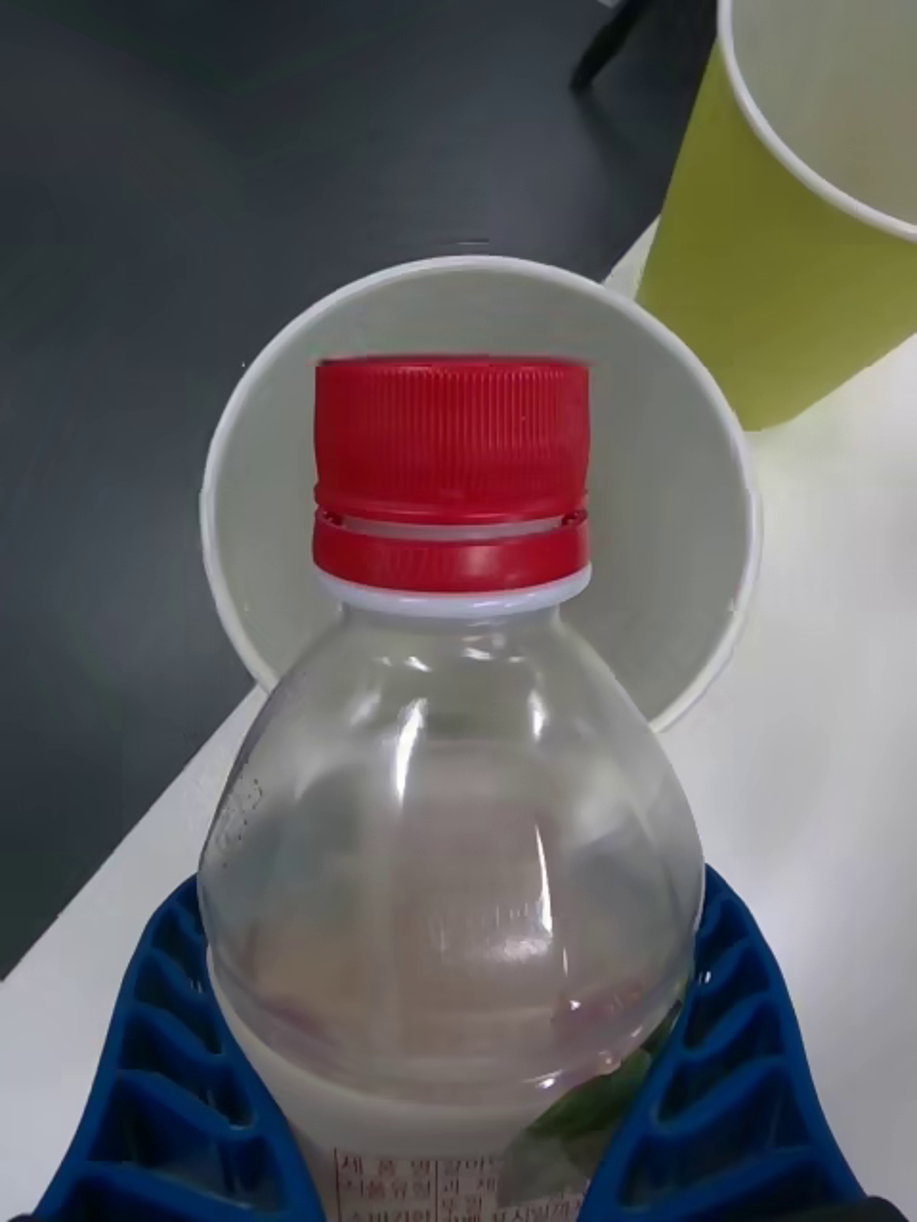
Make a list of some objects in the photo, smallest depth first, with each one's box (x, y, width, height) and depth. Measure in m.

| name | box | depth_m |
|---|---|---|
| white paper cup | [201, 256, 559, 473] | 0.328 |
| yellow-green paper cup | [638, 0, 279, 430] | 0.358 |
| white paper cup | [718, 0, 199, 242] | 0.447 |

